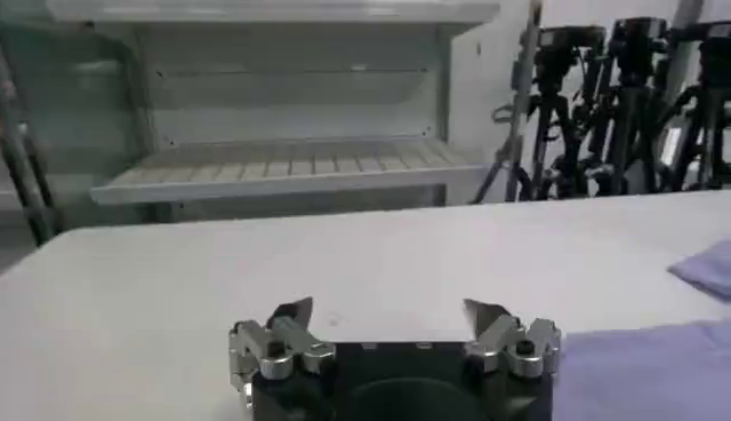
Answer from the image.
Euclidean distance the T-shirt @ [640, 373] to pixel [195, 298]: 35 cm.
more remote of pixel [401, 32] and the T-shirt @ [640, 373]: Pixel [401, 32].
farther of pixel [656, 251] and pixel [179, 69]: Pixel [179, 69].
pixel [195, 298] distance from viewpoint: 34 cm.
